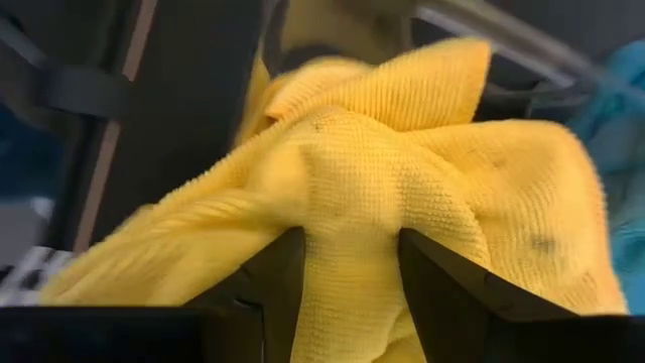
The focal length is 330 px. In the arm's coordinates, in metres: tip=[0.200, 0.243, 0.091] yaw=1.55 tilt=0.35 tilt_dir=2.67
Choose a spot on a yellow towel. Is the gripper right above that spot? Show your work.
Yellow towel: pixel (373, 161)
Spot straight below the gripper: (355, 239)
Error right in the picture ≈ 0.003 m
Error up in the picture ≈ 0.026 m
Picture right, in the arm's axes = (cos(yaw), sin(yaw)) = (cos(1.55), sin(1.55)) = (0.021, 1.000)
Picture up, in the arm's axes = (-sin(yaw), cos(yaw)) = (-1.000, 0.021)
Move = error right × picture right + error up × picture up = 0.003 × (0.021, 1.000) + 0.026 × (-1.000, 0.021) = (-0.026, 0.004) m
New position = tip + move = (0.200, 0.243) + (-0.026, 0.004) = (0.174, 0.247) m
Length of the move = √((-0.026)² + 0.004²) = 0.026 m
Lined up (within 0.02 m)? 0.026 ≥ 0.02, so no
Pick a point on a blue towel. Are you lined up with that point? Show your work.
Blue towel: pixel (32, 150)
Spot straight below the gripper: (355, 239)
Error right in the picture ≈ -0.159 m
Error up in the picture ≈ 0.034 m
Picture right, in the arm's axes = (cos(yaw), sin(yaw)) = (cos(1.55), sin(1.55)) = (0.021, 1.000)
Picture up, in the arm's axes = (-sin(yaw), cos(yaw)) = (-1.000, 0.021)
Move = error right × picture right + error up × picture up = -0.159 × (0.021, 1.000) + 0.034 × (-1.000, 0.021) = (-0.037, -0.158) m
New position = tip + move = (0.200, 0.243) + (-0.037, -0.158) = (0.163, 0.085) m
Length of the move = √((-0.037)² + (-0.158)²) = 0.162 m
Lined up (within 0.02 m)? 0.162 ≥ 0.02, so no
